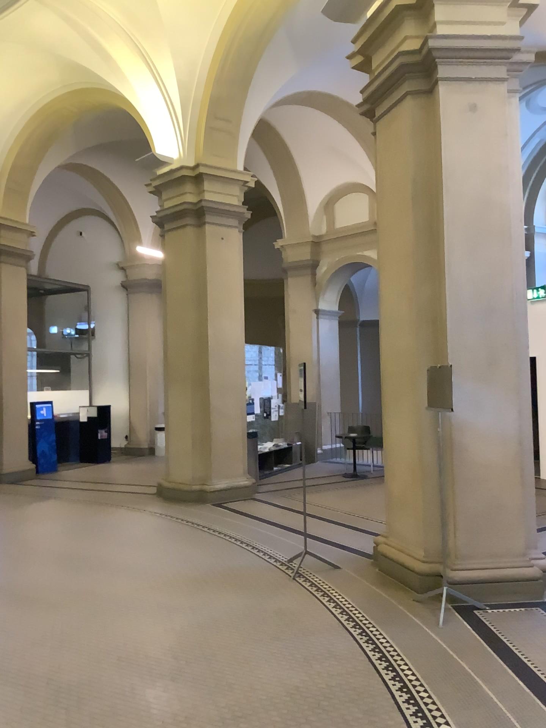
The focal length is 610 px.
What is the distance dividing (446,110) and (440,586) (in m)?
3.60

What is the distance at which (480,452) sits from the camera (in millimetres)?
4590

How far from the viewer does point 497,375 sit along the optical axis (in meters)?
4.62

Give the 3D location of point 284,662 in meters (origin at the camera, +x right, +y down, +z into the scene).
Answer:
(0.07, 1.76, 3.48)

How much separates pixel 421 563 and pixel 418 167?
3.14 m

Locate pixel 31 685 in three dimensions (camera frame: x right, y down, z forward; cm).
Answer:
(-131, 179, 329)

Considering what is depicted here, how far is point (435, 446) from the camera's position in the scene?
4.64 m

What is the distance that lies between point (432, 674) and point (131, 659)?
5.65 feet

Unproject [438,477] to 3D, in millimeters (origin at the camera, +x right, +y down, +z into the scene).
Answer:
(1273, 932, 4641)

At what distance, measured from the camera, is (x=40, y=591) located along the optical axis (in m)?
4.71

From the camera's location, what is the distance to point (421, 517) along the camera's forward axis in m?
4.81

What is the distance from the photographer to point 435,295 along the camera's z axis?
15.4 ft

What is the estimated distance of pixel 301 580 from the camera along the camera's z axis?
4.89 meters

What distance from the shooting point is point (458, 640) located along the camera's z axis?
12.2ft

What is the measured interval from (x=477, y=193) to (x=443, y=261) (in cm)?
61

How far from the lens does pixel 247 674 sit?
3352 millimetres
